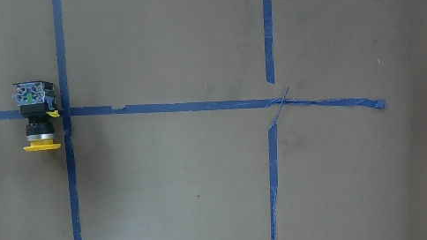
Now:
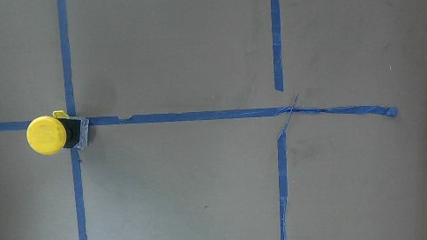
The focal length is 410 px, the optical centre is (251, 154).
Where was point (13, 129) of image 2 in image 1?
[7, 118]
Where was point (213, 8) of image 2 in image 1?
[206, 0]
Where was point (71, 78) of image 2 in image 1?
[66, 68]
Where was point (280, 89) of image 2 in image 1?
[272, 81]
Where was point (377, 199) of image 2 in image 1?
[364, 190]
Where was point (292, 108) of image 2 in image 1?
[283, 100]
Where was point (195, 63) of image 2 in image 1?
[188, 54]
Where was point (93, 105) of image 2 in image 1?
[87, 95]
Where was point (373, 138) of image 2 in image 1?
[362, 129]
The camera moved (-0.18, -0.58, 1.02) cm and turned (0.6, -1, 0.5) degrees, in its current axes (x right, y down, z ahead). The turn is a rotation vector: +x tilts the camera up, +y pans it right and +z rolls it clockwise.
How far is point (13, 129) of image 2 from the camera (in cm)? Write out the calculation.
In image 1: (7, 118)
Lens distortion: small
With the camera's turn undone = (7, 118) rotated by (-0.6, 1, -0.5) degrees = (17, 125)
Parallax in x = 17 - 13 = 4 px, too small to triangulate
Depth by eye ≈ 47.2 cm
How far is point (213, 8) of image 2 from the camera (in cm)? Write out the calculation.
In image 1: (206, 0)
Lens distortion: small
With the camera's turn undone = (206, 0) rotated by (-0.6, 1, -0.5) degrees = (212, 6)
Parallax in y = 6 - 8 = -2 px, too small to triangulate
Depth by eye ≈ 45.3 cm
